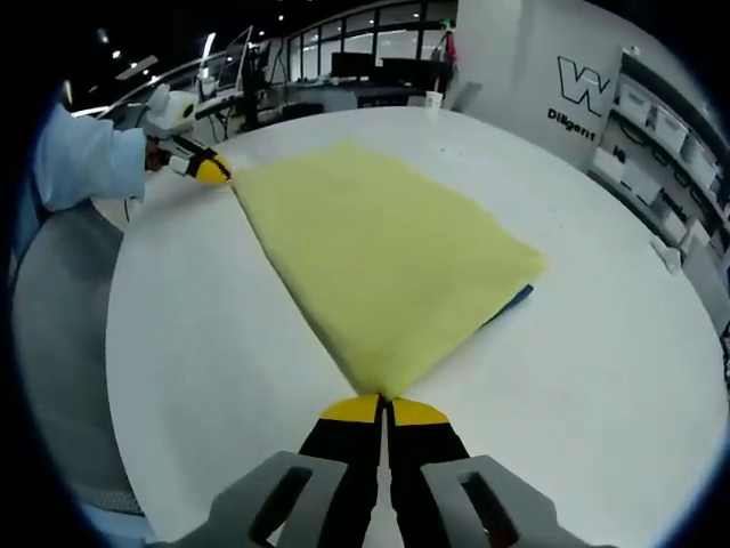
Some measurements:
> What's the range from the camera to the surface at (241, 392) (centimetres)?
12.0 cm or so.
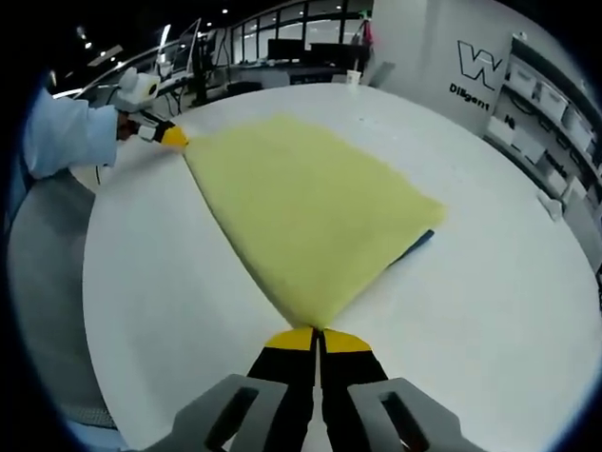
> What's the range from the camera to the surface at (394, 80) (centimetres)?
173.1 cm or so.
